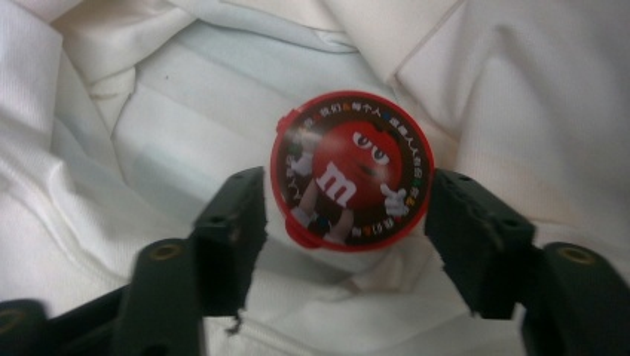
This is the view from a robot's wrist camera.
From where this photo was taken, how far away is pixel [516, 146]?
Approximately 13.0 centimeters.
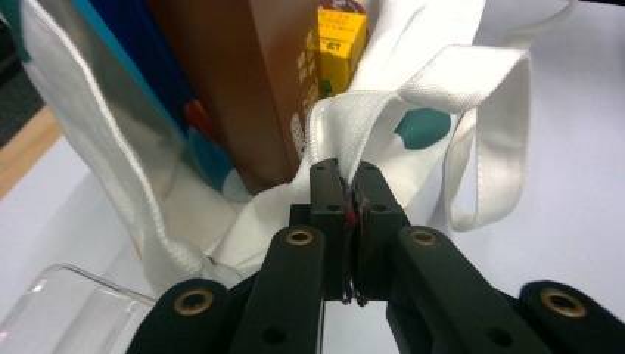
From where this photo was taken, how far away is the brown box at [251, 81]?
Approximately 14.3 centimeters.
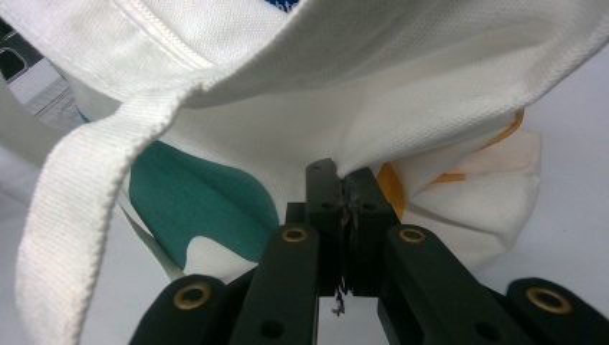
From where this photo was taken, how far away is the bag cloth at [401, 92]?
Approximately 10.2 centimeters.
